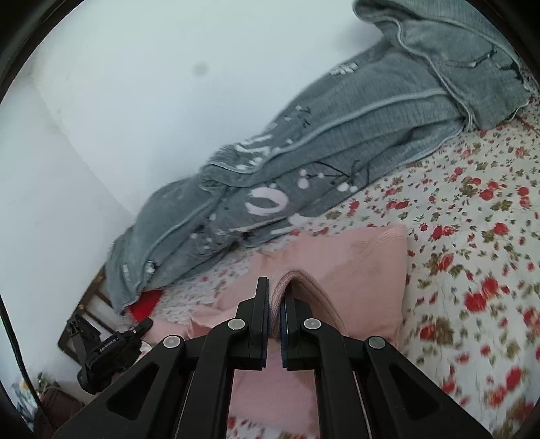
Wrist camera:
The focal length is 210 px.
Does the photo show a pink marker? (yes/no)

no

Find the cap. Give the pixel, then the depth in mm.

not in this picture

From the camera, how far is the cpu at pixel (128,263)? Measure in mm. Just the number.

can't see any cpu

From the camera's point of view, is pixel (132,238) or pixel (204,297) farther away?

pixel (132,238)

